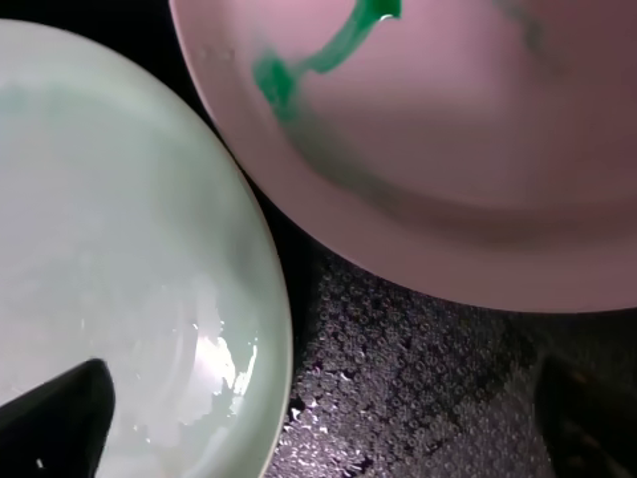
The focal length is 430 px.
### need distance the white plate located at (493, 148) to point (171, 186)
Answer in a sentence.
The actual distance between the white plate located at (493, 148) and point (171, 186) is close to 10.4 cm.

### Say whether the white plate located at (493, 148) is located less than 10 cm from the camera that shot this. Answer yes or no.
No.

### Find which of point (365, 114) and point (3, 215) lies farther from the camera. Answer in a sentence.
Of the two, point (365, 114) and point (3, 215), the farther is point (3, 215).

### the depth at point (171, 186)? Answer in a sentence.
The distance from the camera to point (171, 186) comes out to 14.6 cm.

